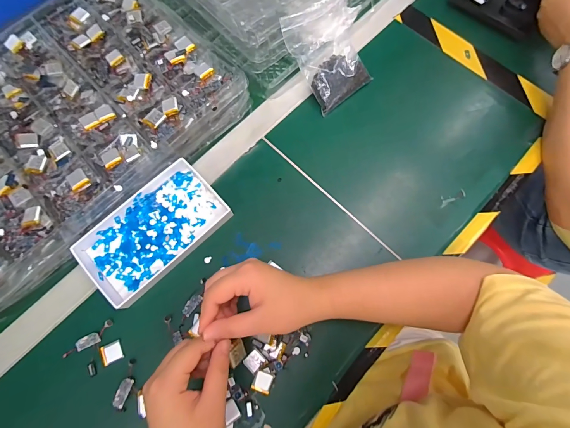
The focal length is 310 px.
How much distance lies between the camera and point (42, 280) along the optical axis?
0.394m

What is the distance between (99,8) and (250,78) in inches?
9.84

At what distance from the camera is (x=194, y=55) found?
0.429 m

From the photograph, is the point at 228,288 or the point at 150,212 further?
the point at 150,212

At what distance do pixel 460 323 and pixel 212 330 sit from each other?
0.803 feet

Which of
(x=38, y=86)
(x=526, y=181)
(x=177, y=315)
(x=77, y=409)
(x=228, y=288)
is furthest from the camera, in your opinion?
(x=526, y=181)

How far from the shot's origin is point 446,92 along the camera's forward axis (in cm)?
46.0

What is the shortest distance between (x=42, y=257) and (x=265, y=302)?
291 mm

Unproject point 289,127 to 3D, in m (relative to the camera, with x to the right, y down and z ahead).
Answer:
(0.007, -0.124, 0.446)

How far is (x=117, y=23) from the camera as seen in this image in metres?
0.454

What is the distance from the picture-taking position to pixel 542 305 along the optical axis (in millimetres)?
262

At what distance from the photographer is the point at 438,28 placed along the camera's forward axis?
1.606 ft

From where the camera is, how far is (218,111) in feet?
1.371

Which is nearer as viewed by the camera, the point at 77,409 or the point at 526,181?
the point at 77,409

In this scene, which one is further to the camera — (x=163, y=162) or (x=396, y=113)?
(x=396, y=113)

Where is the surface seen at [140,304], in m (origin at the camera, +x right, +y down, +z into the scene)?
(-0.179, 0.111, 0.386)

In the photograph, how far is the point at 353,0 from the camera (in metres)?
0.486

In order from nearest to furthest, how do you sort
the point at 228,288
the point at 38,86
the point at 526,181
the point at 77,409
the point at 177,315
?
the point at 228,288 → the point at 177,315 → the point at 38,86 → the point at 77,409 → the point at 526,181

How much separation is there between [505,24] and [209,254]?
0.562 m

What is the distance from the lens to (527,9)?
455 millimetres

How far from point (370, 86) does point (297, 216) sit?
231 mm

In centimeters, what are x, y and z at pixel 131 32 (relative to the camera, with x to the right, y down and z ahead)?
(-22.2, -26.2, 44.9)

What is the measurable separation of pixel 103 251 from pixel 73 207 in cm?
6.9
